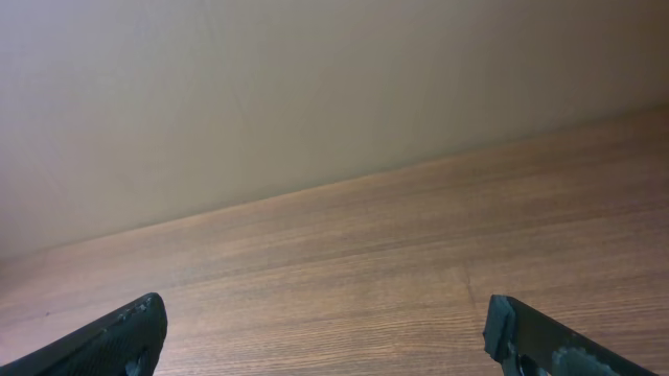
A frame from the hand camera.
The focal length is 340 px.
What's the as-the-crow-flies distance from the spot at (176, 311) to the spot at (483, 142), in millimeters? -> It's about 555 mm.
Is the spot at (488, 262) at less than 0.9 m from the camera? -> yes
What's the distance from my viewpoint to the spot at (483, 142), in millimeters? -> Close to 604 mm.
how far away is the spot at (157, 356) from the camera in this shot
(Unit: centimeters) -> The depth is 9.2 cm.
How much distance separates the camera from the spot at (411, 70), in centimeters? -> That's 55.9 cm.
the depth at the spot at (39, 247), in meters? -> Maybe 0.792 m.
